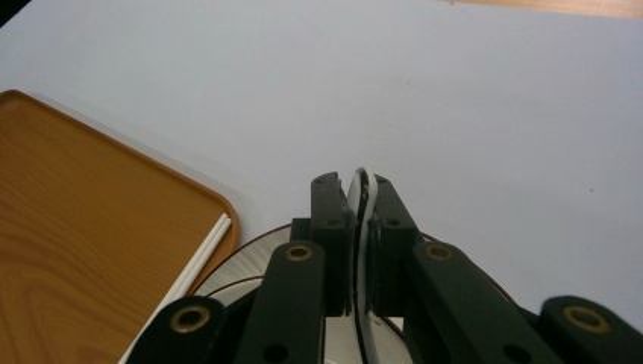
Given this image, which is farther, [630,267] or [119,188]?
[119,188]

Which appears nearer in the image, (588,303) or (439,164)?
(588,303)

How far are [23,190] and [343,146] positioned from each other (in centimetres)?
28.7

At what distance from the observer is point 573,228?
168 millimetres

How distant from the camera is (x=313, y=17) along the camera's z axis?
30.0 cm

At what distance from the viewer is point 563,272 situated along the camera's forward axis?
0.160 m

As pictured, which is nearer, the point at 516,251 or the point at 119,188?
the point at 516,251

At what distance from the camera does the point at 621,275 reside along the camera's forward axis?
0.505 feet

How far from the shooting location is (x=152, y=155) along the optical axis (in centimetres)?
27.2

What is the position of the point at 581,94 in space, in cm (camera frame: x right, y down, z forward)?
(15.9, -5.3, 19.9)

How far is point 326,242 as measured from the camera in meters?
0.078

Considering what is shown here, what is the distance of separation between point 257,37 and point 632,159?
291 millimetres

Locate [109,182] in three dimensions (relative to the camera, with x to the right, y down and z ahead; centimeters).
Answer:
(-17.0, 0.1, 26.5)

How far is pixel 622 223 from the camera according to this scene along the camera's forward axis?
0.163 metres

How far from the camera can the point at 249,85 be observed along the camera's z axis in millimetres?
281

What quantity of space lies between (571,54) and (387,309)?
230 millimetres

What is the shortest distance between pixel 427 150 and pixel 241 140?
136 mm
